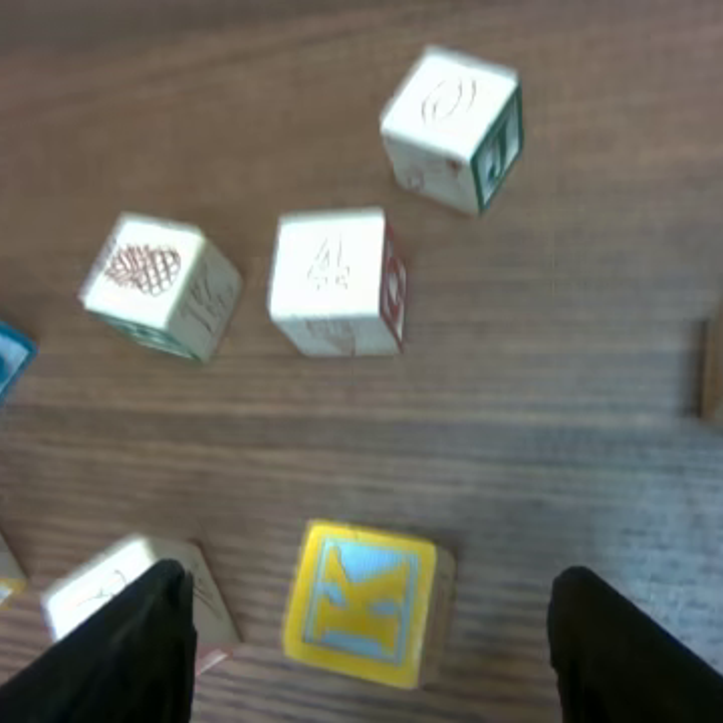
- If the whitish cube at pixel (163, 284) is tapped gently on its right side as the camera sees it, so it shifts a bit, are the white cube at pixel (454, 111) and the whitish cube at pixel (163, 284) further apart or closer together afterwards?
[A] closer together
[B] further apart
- B
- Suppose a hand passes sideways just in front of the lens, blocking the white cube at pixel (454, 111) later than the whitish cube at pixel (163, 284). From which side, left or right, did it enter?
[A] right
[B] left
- B
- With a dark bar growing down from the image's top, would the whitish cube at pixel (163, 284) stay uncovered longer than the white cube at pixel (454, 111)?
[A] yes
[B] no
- A
